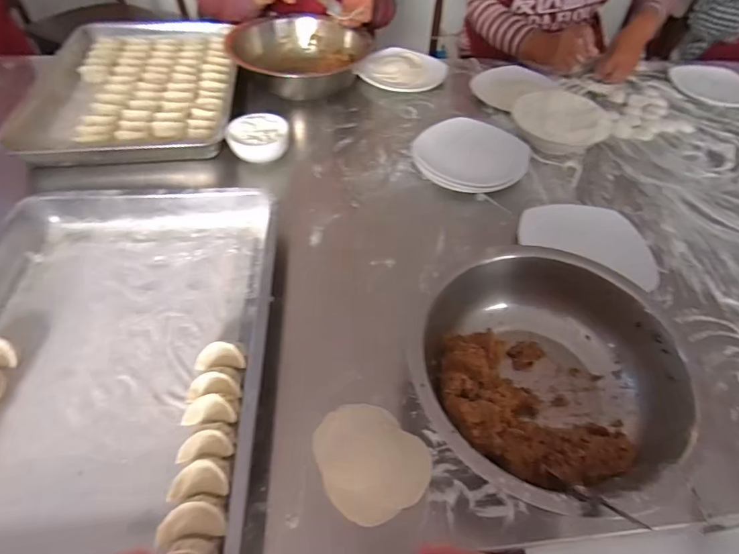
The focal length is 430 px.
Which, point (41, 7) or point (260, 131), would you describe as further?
point (41, 7)

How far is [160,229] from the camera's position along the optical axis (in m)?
0.635

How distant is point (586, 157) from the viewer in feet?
2.606

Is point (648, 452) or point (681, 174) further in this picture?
point (681, 174)

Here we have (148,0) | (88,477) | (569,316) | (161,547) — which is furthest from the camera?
(148,0)

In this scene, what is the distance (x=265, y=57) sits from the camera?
0.936 meters

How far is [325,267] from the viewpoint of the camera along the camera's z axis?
1.993 feet

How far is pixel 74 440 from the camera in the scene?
447 mm

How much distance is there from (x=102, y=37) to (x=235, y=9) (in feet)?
0.976

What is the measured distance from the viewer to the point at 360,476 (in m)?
0.416

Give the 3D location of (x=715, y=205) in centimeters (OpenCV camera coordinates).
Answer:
(58.3, -12.1, 68.9)

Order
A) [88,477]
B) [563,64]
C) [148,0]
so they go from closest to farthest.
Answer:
[88,477]
[563,64]
[148,0]

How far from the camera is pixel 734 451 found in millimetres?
434

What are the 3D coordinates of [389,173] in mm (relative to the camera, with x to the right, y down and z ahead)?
(37, -178, 737)

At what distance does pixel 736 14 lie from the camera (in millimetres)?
1172

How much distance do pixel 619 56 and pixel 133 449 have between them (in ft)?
3.797

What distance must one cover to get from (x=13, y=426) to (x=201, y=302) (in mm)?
212

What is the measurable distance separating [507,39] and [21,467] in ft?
3.812

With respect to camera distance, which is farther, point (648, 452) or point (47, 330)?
point (47, 330)

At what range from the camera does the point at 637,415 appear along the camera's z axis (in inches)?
17.13

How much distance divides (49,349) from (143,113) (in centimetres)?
48.7

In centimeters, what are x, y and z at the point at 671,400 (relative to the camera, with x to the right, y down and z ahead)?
(31.0, 12.6, 42.2)

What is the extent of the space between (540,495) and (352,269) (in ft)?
1.189
